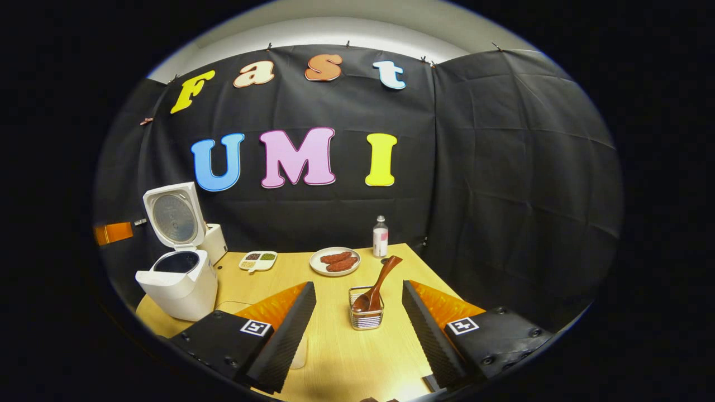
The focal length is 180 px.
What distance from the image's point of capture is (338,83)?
73.7 centimetres

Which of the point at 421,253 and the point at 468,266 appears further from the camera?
the point at 421,253

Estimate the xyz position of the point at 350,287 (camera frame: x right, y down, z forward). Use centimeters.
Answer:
(-2.6, 30.4, 53.0)

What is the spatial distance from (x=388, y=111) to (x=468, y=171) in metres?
0.565

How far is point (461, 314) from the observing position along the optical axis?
74 mm

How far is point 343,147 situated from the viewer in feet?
2.719

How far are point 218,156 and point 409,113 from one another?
3.510 feet

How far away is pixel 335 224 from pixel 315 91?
794 millimetres

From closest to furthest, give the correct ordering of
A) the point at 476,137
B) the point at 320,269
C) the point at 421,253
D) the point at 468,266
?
the point at 320,269
the point at 476,137
the point at 468,266
the point at 421,253

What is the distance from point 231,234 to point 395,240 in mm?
932

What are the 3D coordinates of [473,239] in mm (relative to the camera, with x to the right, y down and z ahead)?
(600, 203, 778)

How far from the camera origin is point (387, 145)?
888 millimetres

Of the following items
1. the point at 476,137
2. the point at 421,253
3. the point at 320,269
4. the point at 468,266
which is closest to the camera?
the point at 320,269

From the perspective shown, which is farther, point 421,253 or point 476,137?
point 421,253

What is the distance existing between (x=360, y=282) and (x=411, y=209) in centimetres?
61.0

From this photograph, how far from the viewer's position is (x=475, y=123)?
0.692 meters

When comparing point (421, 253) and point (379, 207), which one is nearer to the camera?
point (379, 207)

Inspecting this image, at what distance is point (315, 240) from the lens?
0.890m

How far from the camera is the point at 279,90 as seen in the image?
0.662 m

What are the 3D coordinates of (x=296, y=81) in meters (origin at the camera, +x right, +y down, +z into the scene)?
(-0.323, -0.736, 0.672)

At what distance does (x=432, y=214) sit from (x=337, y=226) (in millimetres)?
589

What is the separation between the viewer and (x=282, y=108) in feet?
2.280

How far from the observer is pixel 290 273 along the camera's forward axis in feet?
1.945
